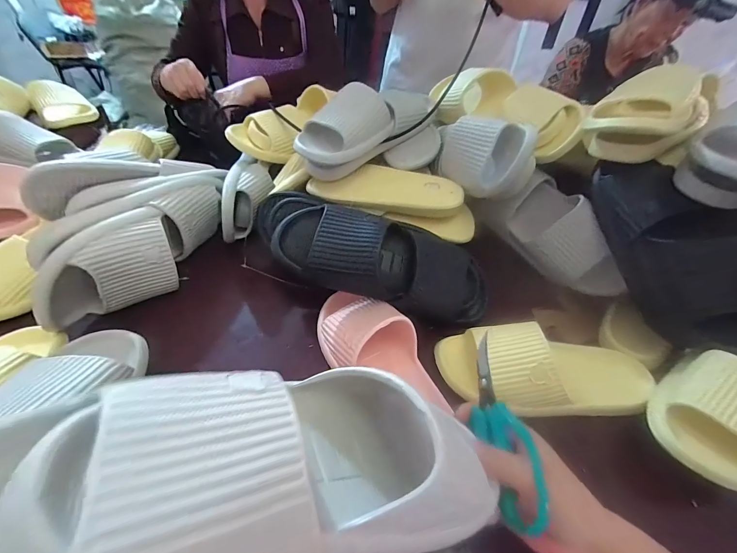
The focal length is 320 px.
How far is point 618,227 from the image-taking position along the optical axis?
0.422 metres

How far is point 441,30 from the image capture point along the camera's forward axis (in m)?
0.860

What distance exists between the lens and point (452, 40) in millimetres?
869

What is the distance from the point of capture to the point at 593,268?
0.450 meters

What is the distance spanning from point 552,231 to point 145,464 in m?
0.523

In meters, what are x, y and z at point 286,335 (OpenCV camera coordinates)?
(-0.111, 0.080, 0.439)

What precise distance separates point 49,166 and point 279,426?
0.456 m

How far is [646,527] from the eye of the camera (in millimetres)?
355

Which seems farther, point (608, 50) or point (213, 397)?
point (608, 50)

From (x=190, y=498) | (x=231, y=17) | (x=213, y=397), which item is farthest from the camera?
(x=231, y=17)

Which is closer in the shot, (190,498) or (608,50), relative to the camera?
(190,498)

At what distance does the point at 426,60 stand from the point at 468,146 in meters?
0.569

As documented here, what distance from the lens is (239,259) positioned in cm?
56.4

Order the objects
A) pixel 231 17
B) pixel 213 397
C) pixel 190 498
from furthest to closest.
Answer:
pixel 231 17, pixel 213 397, pixel 190 498

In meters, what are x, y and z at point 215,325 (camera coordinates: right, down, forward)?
(-0.267, 0.085, 0.565)

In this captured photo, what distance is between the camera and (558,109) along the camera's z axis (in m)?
0.492

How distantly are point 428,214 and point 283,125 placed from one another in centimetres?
31.1

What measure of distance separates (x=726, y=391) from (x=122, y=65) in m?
2.949

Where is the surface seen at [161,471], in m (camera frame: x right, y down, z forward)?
(-0.081, 0.076, 0.126)

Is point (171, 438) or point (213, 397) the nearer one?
point (171, 438)

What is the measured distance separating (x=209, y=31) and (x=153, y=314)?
2.533ft

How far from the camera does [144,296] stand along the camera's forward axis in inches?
17.33

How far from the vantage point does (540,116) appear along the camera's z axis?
19.97 inches
